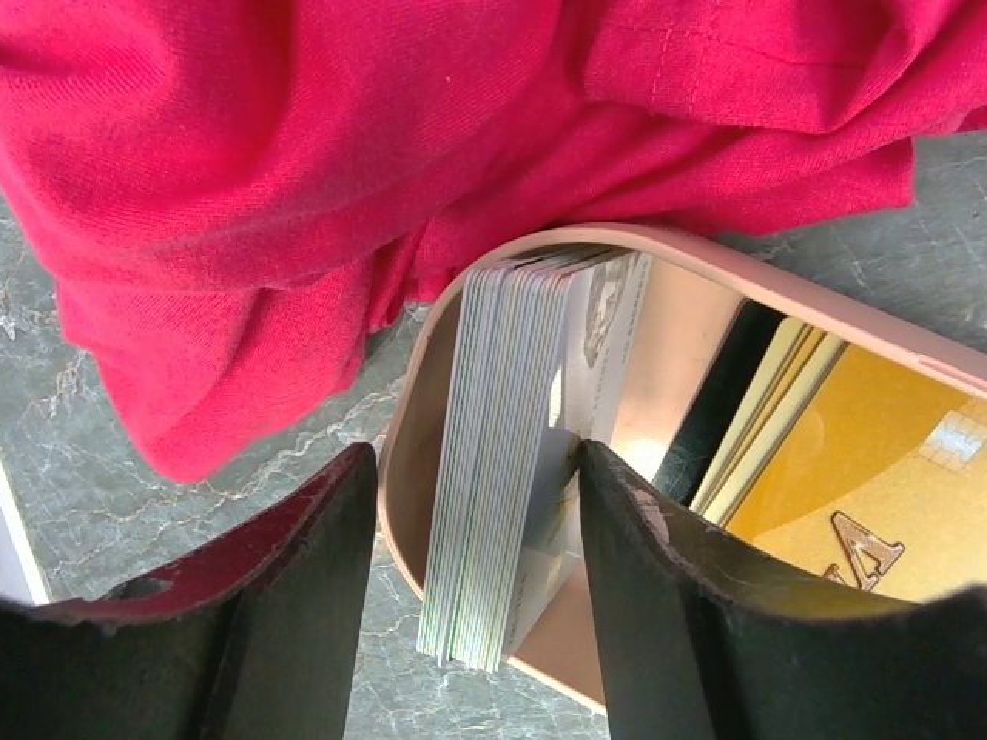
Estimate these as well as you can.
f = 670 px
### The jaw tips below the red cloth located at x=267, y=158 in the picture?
Yes.

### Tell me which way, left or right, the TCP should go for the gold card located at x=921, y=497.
Right.

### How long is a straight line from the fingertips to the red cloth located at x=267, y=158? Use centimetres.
8.1 cm.

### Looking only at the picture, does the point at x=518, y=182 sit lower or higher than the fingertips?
Higher.

